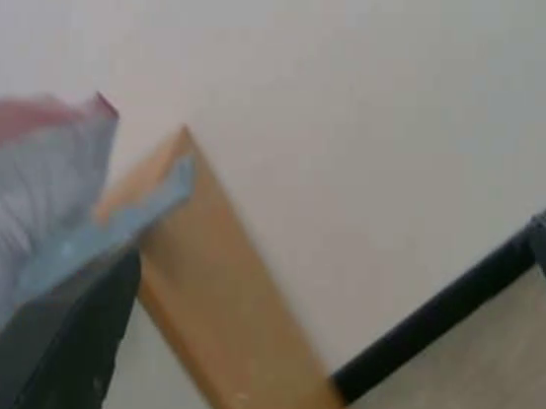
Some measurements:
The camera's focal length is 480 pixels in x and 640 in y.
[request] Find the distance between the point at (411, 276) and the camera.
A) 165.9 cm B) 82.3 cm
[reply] B)
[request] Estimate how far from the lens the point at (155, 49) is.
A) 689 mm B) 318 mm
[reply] A)
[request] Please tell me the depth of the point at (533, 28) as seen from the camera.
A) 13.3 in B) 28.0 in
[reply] B)
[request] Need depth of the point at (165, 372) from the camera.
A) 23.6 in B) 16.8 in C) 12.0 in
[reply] B)
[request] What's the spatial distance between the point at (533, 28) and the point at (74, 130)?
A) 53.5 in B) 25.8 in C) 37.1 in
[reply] B)
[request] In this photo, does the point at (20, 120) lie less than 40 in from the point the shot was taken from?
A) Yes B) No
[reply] A)
